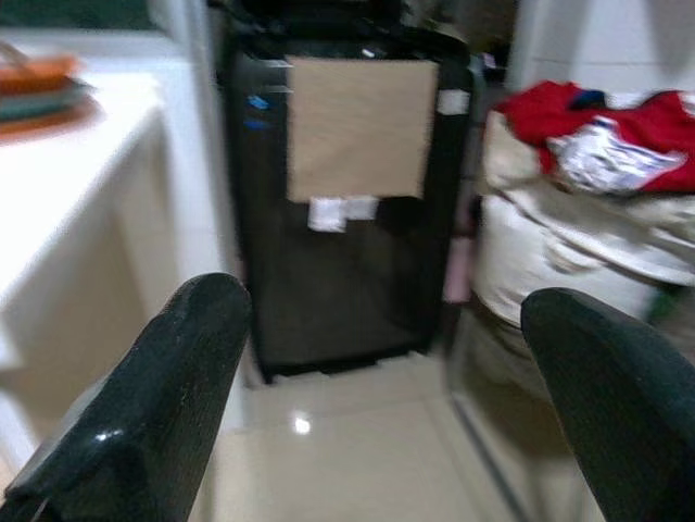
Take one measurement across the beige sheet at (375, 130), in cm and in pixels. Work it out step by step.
Real size ≈ 33.2 cm
Edge pixels: (289, 129), (429, 132)
Size in the image = sqrt((429 - 289)^2 + (132 - 129)^2) = 140 px
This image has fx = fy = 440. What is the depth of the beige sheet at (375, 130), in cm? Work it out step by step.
Distance from the camera = focal length * real size / size in the image = 440 * 33.2 / 140 = 104.3 cm
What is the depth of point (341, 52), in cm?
92.9
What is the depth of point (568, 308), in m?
0.09
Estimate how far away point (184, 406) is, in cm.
6.6
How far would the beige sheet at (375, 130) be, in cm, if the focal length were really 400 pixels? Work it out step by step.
Distance from the camera = focal length * real size / size in the image = 400 * 33.2 / 140 = 94.9 cm
